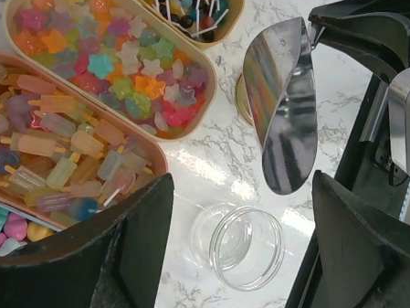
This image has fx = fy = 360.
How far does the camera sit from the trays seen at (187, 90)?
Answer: Approximately 37.4 cm.
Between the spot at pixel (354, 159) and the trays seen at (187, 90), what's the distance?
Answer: Approximately 29.1 cm.
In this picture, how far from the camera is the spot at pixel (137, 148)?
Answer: Approximately 35.8 cm.
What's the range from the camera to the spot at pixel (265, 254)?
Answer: Approximately 44.2 cm.
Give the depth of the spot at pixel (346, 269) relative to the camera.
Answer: Approximately 9.4 cm.
